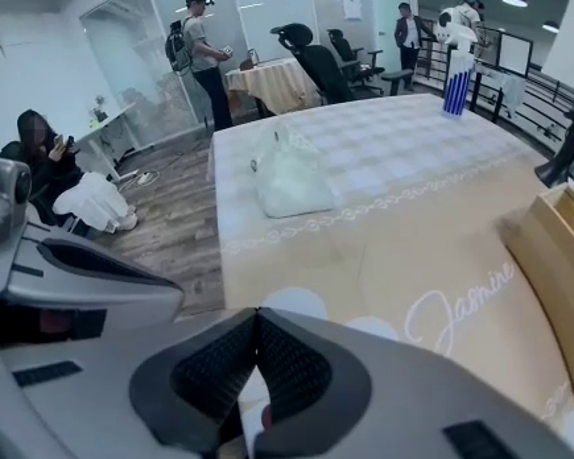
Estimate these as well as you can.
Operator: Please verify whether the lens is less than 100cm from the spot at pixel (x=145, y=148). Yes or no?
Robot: no
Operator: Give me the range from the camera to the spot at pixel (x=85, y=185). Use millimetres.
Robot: about 1116mm
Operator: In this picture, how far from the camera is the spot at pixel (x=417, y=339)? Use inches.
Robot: about 6.2in
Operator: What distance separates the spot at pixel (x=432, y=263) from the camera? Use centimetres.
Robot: about 20.2cm
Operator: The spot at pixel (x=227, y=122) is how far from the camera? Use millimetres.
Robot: about 2118mm
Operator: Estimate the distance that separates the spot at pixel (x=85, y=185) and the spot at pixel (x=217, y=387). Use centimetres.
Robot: about 195.2cm
